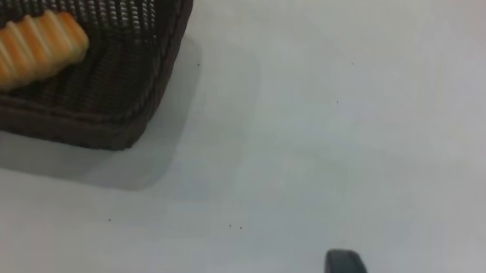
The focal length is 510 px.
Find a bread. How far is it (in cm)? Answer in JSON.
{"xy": [27, 52], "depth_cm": 48.3}
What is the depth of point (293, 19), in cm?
59.5
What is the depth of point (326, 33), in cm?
58.7
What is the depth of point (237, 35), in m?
0.577
